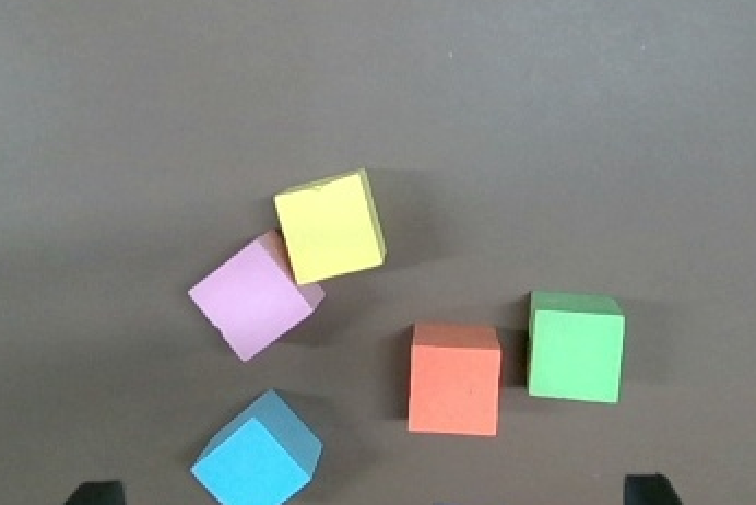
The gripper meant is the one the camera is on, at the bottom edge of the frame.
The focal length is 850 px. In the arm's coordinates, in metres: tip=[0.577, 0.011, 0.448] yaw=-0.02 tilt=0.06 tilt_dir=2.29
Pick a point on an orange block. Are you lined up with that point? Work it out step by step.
Orange block: at (455, 361)
Spot straight below the gripper: (439, 219)
Gap right in the image ≈ 0.012 m
Gap up in the image ≈ -0.088 m
Image right, in the arm's axes = (cos(yaw), sin(yaw)) = (cos(-0.02), sin(-0.02)) = (1.000, -0.020)
Image up, in the arm's axes = (-sin(yaw), cos(yaw)) = (0.020, 1.000)
Move = gap right × image right + gap up × image up = 0.012 × (1.000, -0.020) + (-0.088) × (0.020, 1.000) = (0.010, -0.088) m
New position = tip + move = (0.577, 0.011) + (0.010, -0.088) = (0.587, -0.077) m
Length of the move = √(0.010² + (-0.088)²) = 0.089 m
Lined up (within 0.02 m)? 0.089 ≥ 0.02, so no
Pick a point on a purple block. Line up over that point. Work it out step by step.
Purple block: at (250, 296)
Spot straight below the gripper: (439, 219)
Gap right in the image ≈ -0.124 m
Gap up in the image ≈ -0.043 m
Image right, in the arm's axes = (cos(yaw), sin(yaw)) = (cos(-0.02), sin(-0.02)) = (1.000, -0.020)
Image up, in the arm's axes = (-sin(yaw), cos(yaw)) = (0.020, 1.000)
Move = gap right × image right + gap up × image up = -0.124 × (1.000, -0.020) + (-0.043) × (0.020, 1.000) = (-0.125, -0.041) m
New position = tip + move = (0.577, 0.011) + (-0.125, -0.041) = (0.452, -0.030) m
Length of the move = √((-0.125)² + (-0.041)²) = 0.132 m
Lined up to begin with (within 0.02 m)? 0.132 ≥ 0.02, so no
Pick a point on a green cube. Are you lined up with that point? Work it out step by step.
Green cube: at (575, 329)
Spot straight below the gripper: (439, 219)
Gap right in the image ≈ 0.091 m
Gap up in the image ≈ -0.067 m
Image right, in the arm's axes = (cos(yaw), sin(yaw)) = (cos(-0.02), sin(-0.02)) = (1.000, -0.020)
Image up, in the arm's axes = (-sin(yaw), cos(yaw)) = (0.020, 1.000)
Move = gap right × image right + gap up × image up = 0.091 × (1.000, -0.020) + (-0.067) × (0.020, 1.000) = (0.090, -0.069) m
New position = tip + move = (0.577, 0.011) + (0.090, -0.069) = (0.667, -0.058) m
Length of the move = √(0.090² + (-0.069)²) = 0.113 m
Lined up (within 0.02 m)? 0.113 ≥ 0.02, so no
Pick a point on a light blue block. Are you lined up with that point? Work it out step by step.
Light blue block: at (261, 460)
Spot straight below the gripper: (439, 219)
Gap right in the image ≈ -0.119 m
Gap up in the image ≈ -0.154 m
Image right, in the arm's axes = (cos(yaw), sin(yaw)) = (cos(-0.02), sin(-0.02)) = (1.000, -0.020)
Image up, in the arm's axes = (-sin(yaw), cos(yaw)) = (0.020, 1.000)
Move = gap right × image right + gap up × image up = -0.119 × (1.000, -0.020) + (-0.154) × (0.020, 1.000) = (-0.122, -0.152) m
New position = tip + move = (0.577, 0.011) + (-0.122, -0.152) = (0.455, -0.141) m
Length of the move = √((-0.122)² + (-0.152)²) = 0.195 m
Lined up (within 0.02 m)? 0.195 ≥ 0.02, so no
